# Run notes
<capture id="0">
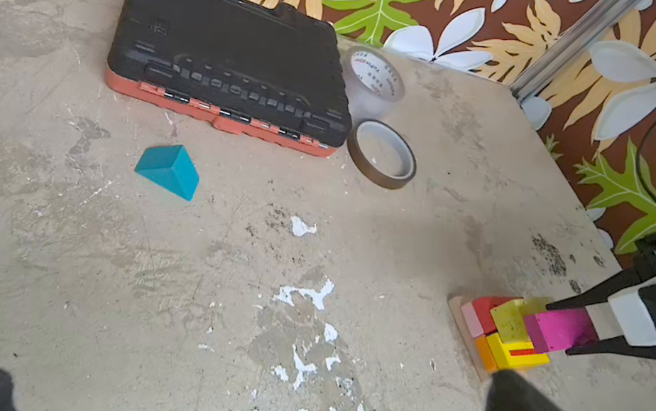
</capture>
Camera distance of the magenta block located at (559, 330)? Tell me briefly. Close to 46.2 centimeters.
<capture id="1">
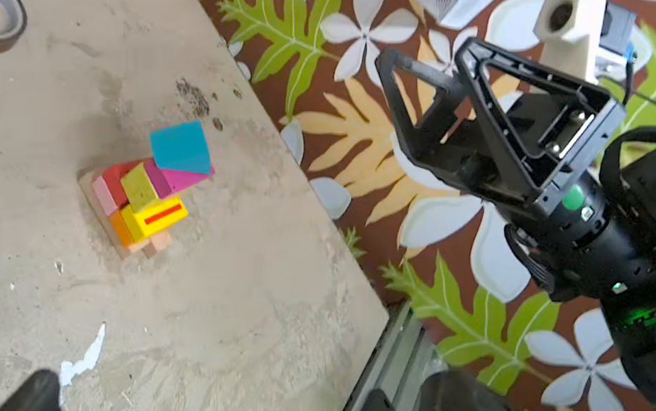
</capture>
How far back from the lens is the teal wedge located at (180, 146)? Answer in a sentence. The teal wedge located at (180, 146) sits about 35.8 centimeters away.
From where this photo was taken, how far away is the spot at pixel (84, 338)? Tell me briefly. Estimated at 33.8 centimeters.
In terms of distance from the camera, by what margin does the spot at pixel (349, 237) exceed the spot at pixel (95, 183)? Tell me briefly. 43.7 centimeters behind.
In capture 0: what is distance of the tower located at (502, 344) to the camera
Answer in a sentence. I'd estimate 50.1 centimeters.
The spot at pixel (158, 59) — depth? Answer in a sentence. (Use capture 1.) The camera is 55.9 centimeters from the spot at pixel (158, 59).
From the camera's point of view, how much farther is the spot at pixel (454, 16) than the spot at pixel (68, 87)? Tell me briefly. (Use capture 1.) Looks like 14.7 centimeters.
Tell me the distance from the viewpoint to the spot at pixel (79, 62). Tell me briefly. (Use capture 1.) About 44.4 centimeters from the camera.
